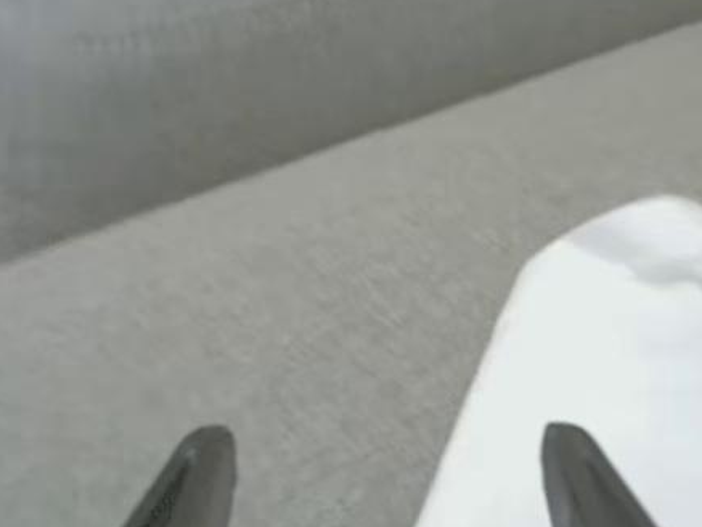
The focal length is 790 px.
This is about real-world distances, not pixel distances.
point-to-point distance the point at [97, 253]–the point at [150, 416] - 6.7 cm.
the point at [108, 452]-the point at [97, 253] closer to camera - The point at [108, 452].
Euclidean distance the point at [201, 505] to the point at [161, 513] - 0.4 cm.
